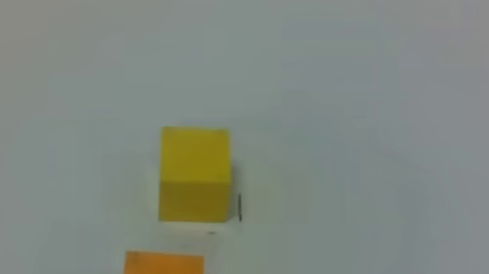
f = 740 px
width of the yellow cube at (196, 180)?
That'd be about 3.9 centimeters.
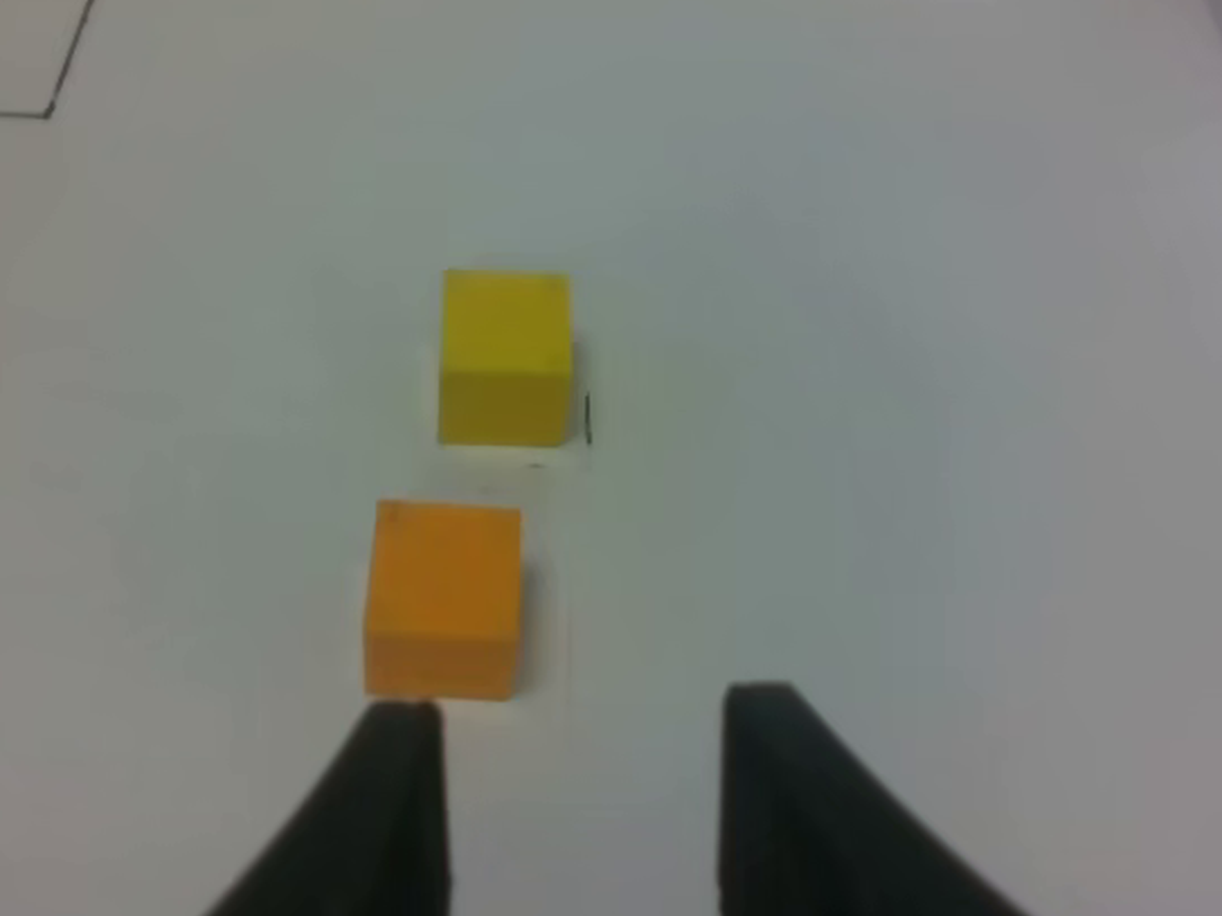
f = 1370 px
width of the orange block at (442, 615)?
That'd be about 4.0 centimeters.
